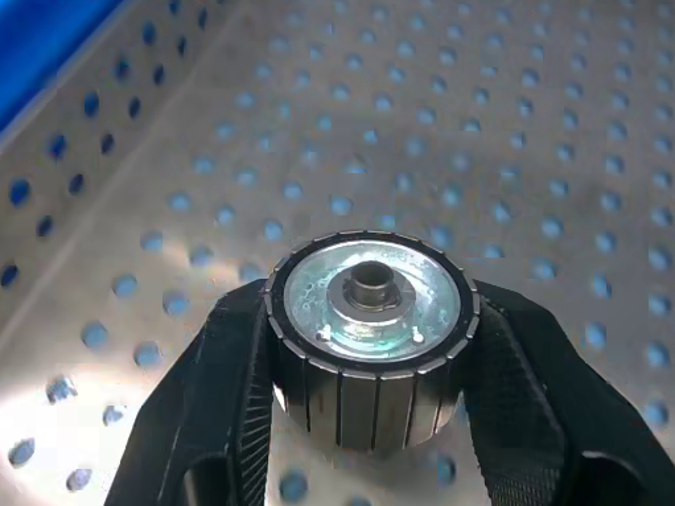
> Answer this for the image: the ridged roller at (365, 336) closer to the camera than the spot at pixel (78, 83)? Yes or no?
Yes.
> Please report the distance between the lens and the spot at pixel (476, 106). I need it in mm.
203 millimeters.
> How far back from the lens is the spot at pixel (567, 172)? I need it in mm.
189 millimeters.
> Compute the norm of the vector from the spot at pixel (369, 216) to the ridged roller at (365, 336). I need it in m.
0.093 meters.
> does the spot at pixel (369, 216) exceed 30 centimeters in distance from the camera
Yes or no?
No.
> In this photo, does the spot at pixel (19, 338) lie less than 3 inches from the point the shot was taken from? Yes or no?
No.
